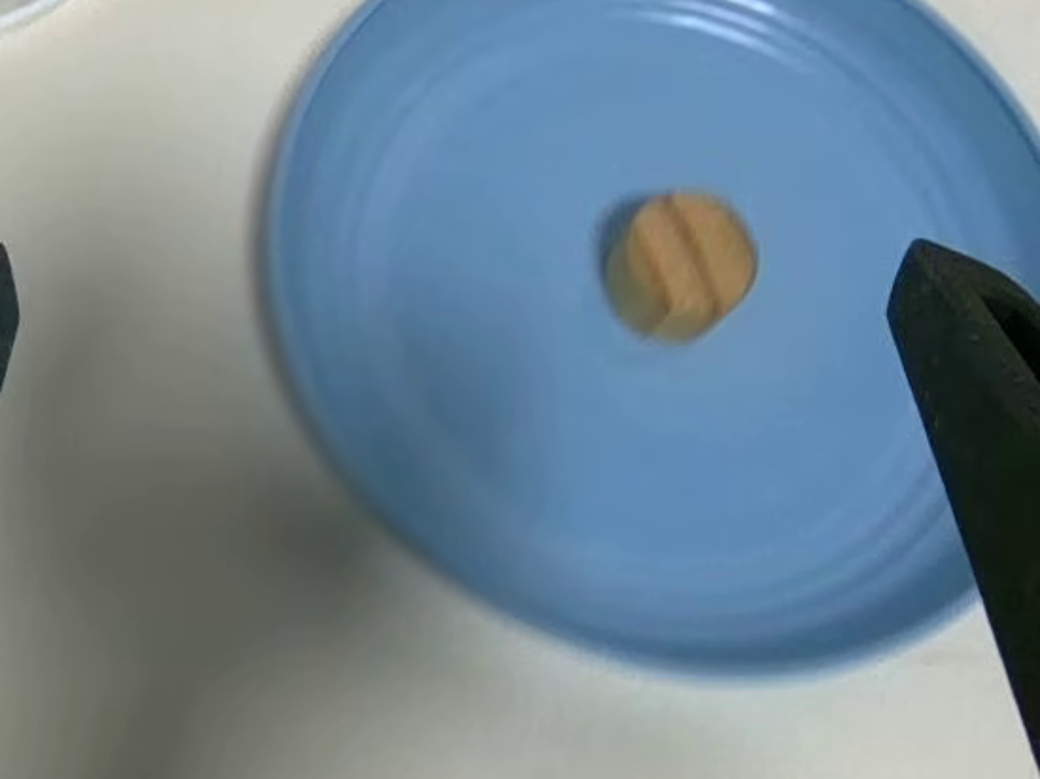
To move the cork at (681, 267) toward the frame edge it is already nearest, should the wrist yaw left or right?
1. right 2. left
2
If the cork at (681, 267) were pushed a little toward the left edge of the frame, would it get farther from the centre?
1. yes 2. no
2
